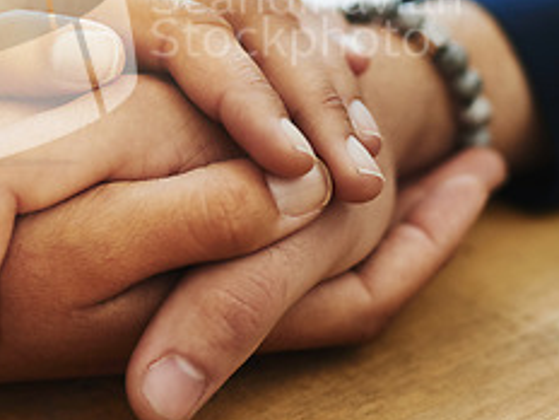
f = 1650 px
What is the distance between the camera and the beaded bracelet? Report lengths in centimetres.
roughly 50.4 cm
